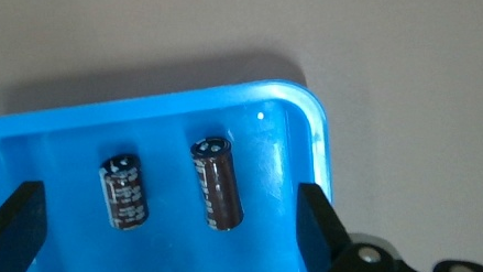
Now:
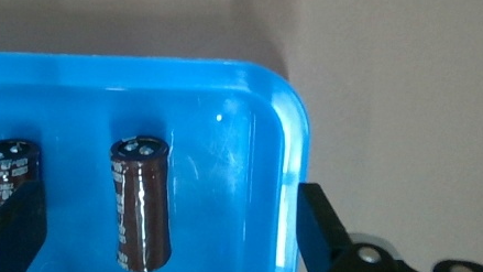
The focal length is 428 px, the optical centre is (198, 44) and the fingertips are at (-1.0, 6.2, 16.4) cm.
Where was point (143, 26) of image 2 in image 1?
[197, 67]
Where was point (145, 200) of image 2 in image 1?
[220, 182]
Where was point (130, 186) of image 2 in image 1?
[209, 174]
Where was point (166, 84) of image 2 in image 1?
[221, 103]
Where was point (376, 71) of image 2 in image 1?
[368, 63]
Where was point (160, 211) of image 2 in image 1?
[231, 188]
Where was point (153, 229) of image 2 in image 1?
[229, 200]
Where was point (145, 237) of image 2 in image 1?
[225, 206]
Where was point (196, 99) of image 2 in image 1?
[243, 107]
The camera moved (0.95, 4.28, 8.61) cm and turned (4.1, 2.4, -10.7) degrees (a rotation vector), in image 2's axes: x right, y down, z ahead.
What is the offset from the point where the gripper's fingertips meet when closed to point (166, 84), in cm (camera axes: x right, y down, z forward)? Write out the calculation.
Match in image 1: (221, 103)
Lens distortion: small
Corrected for the turn = (221, 103) rotated by (-4.1, -2.4, 10.7) degrees = (189, 136)
Parallax in y = 136 - 84 = 52 px
Pixels from centre = 136 - 44 = 92 px
Depth = (focal length * move down - pixels from centre * move ahead) / parallax = (428 * 4.28 - 92 * 8.61) / 52 = (1831.84 - 792.12) / 52 = 1039.72 / 52 = 20.0 cm
Right of the camera = (x - centre x) * depth / focal length = (166 - 198) * 20.0 / 428 = -1.5 cm
Down from the camera = (y - centre y) * depth / focal length = (84 - 44) * 20.0 / 428 = 1.9 cm
Offset = (right, down, depth) - fingertips = (-1.5, 1.9, 20.0) - (-1.0, 6.2, 16.4) = (-0.5, -4.3, 3.6) cm
Would closing now pinch that exact spot? no
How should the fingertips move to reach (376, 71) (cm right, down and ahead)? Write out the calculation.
Match in image 1: (368, 63)
Lens distortion: small
Corrected for the turn = (368, 63) rotated by (-4.1, -2.4, 10.7) degrees = (340, 123)
Parallax in y = 123 - 71 = 52 px
Pixels from centre = 123 - 44 = 79 px
Depth = (focal length * move down - pixels from centre * move ahead) / parallax = (428 * 4.28 - 79 * 8.61) / 52 = (1831.84 - 680.19) / 52 = 1151.65 / 52 = 22.1 cm
Right of the camera = (x - centre x) * depth / focal length = (376 - 198) * 22.1 / 428 = 9.2 cm
Down from the camera = (y - centre y) * depth / focal length = (71 - 44) * 22.1 / 428 = 1.4 cm
Offset = (right, down, depth) - fingertips = (9.2, 1.4, 22.1) - (-1.0, 6.2, 16.4) = (10.2, -4.8, 5.7) cm
Would closing now pinch that exact spot? no
